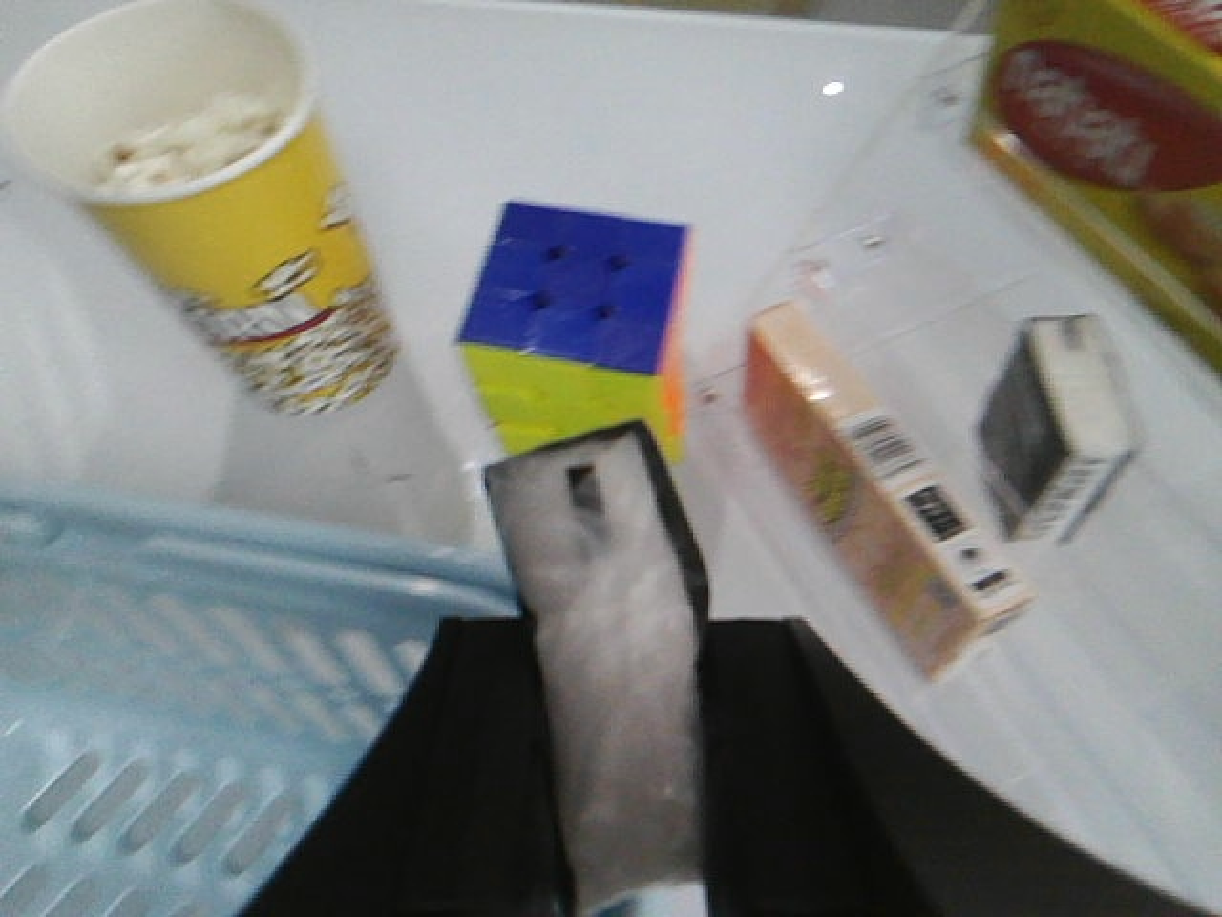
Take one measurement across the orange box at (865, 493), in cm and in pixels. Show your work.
Physical size ≈ 15.0 cm
Edges: (748, 343), (978, 636)
Apparent size = √((978 − 748)² + (636 − 343)²) = 372 px
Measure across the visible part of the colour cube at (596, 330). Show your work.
Physical size ≈ 9.3 cm
Edges: (461, 326), (679, 333)
Apparent size = √((679 − 461)² + (333 − 326)²) = 218 px
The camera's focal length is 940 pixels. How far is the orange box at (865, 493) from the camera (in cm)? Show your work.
Distance from the camera = focal length × physical size / apparent size = 940 × 15.0 / 372 = 37.9 cm
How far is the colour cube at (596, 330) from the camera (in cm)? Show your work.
Distance from the camera = focal length × physical size / apparent size = 940 × 9.3 / 218 = 40.1 cm
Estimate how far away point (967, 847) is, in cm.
7.2
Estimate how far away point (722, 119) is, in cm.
59.1
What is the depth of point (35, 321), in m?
0.528
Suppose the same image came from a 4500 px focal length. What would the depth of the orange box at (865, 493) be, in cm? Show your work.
Distance from the camera = focal length × physical size / apparent size = 4500 × 15.0 / 372 = 181.5 cm
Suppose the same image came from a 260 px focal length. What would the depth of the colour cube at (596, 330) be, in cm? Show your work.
Distance from the camera = focal length × physical size / apparent size = 260 × 9.3 / 218 = 11.1 cm
